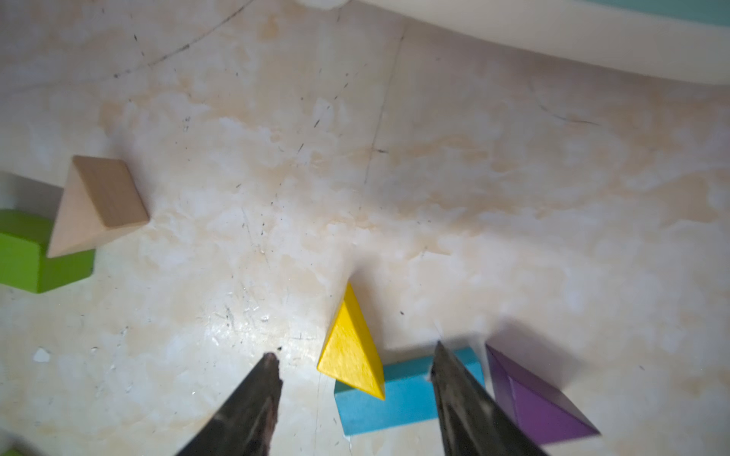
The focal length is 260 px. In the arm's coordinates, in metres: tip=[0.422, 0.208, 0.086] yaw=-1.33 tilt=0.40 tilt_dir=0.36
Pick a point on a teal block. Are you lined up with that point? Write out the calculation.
Teal block: pixel (368, 414)
Spot straight below the gripper: (364, 297)
Error right in the picture ≈ 0.004 m
Error up in the picture ≈ -0.065 m
Picture right, in the arm's axes = (cos(yaw), sin(yaw)) = (cos(-1.33), sin(-1.33)) = (0.238, -0.971)
Picture up, in the arm's axes = (-sin(yaw), cos(yaw)) = (0.971, 0.238)
Move = error right × picture right + error up × picture up = 0.004 × (0.238, -0.971) + (-0.065) × (0.971, 0.238) = (-0.062, -0.019) m
Target = tip + move = (0.422, 0.208) + (-0.062, -0.019) = (0.360, 0.189) m
Distance to move = √((-0.062)² + (-0.019)²) = 0.065 m
Lined up (within 0.02 m)? 0.065 ≥ 0.02, so no
